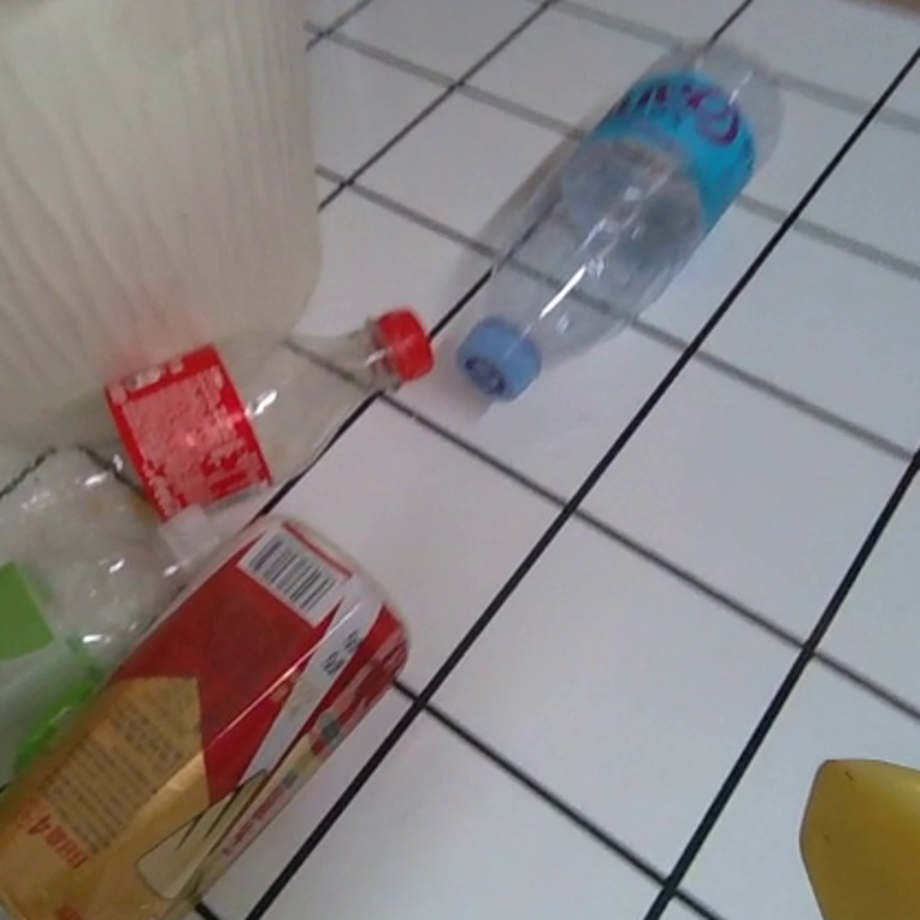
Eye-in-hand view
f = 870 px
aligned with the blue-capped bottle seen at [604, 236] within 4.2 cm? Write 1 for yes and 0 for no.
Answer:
0
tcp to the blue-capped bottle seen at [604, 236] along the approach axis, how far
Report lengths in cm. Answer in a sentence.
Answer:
Projected onto the approach axis, the distance from the fingertips to the blue-capped bottle seen at [604, 236] comes to 29.1 cm.
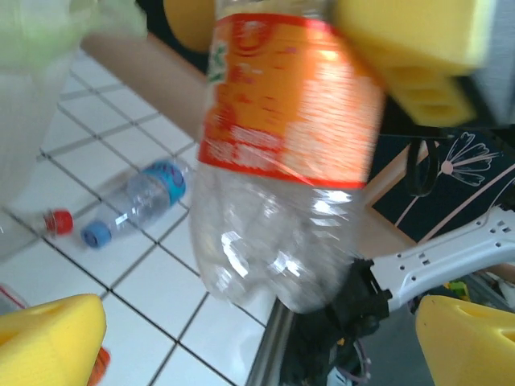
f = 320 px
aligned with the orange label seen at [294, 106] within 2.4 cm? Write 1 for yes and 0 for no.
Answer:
0
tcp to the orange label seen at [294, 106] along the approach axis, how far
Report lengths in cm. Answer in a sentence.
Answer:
Projected onto the approach axis, the distance from the fingertips to the orange label seen at [294, 106] comes to 1.5 cm.
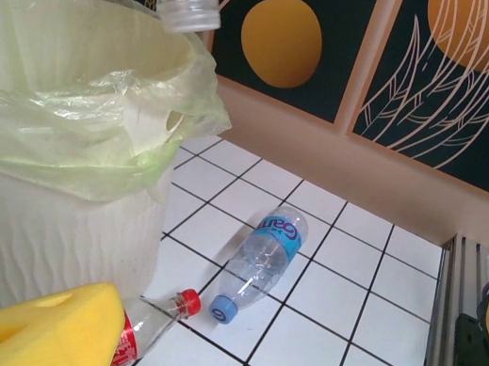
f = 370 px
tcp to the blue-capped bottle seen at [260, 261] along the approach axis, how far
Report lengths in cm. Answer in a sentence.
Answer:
Projected onto the approach axis, the distance from the fingertips to the blue-capped bottle seen at [260, 261] comes to 30.5 cm.
